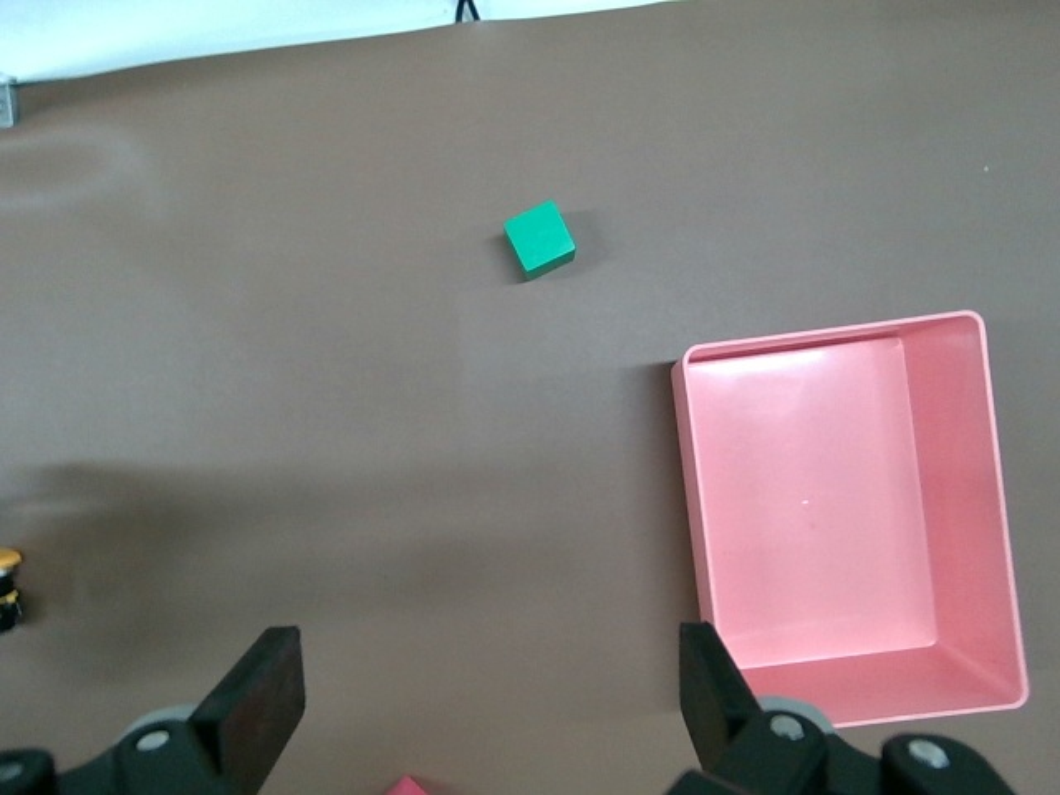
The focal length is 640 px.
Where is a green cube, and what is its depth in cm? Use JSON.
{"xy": [539, 236], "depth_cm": 56.1}
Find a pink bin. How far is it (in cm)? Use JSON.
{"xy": [840, 456], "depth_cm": 60.4}
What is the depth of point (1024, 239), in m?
0.596
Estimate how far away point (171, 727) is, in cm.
10.8
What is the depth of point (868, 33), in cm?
59.6
